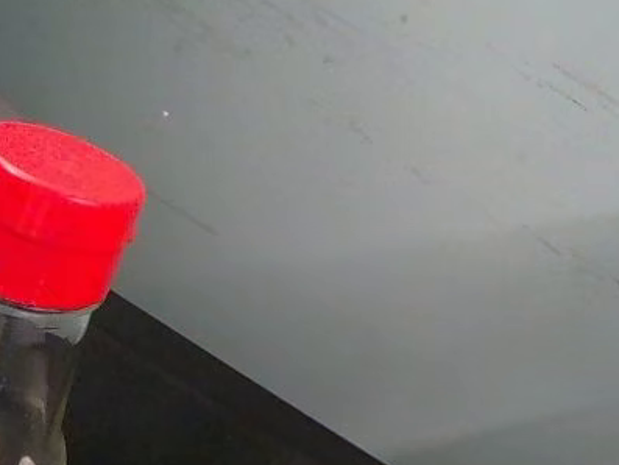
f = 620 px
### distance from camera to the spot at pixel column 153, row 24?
approximately 669 millimetres

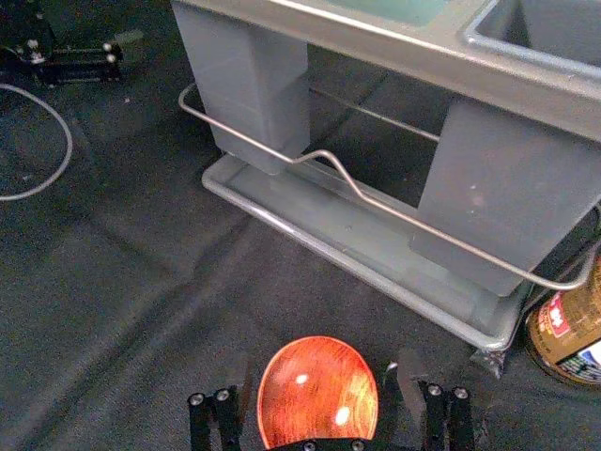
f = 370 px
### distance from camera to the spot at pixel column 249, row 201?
approximately 272 millimetres

